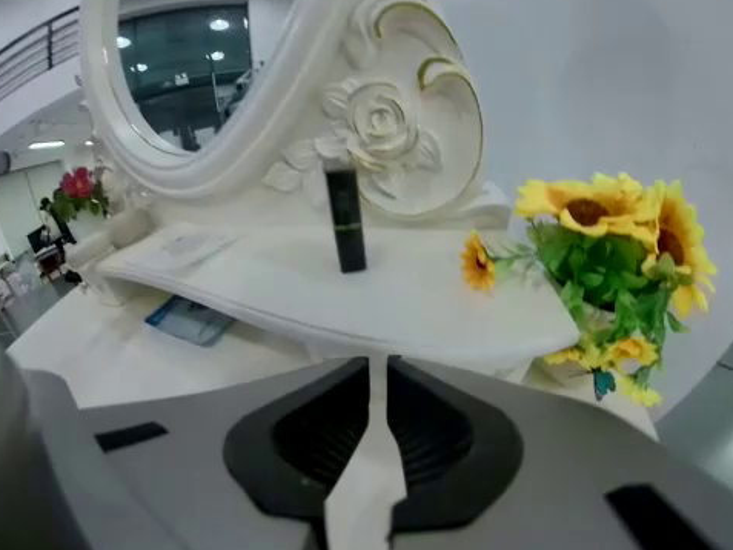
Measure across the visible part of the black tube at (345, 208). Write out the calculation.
Actual size ≈ 7.6 cm
Edges: (339, 162), (354, 272)
Size in pixels = √((354 - 339)² + (272 - 162)²) = 111 px
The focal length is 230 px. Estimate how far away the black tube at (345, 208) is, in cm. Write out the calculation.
Depth = focal length · actual size / size in pixels = 230 · 7.6 / 111 = 15.7 cm
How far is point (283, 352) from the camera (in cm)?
21.4
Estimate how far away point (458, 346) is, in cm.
10.7
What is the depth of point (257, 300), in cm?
14.6
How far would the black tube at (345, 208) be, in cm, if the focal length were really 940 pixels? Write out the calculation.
Depth = focal length · actual size / size in pixels = 940 · 7.6 / 111 = 64.4 cm
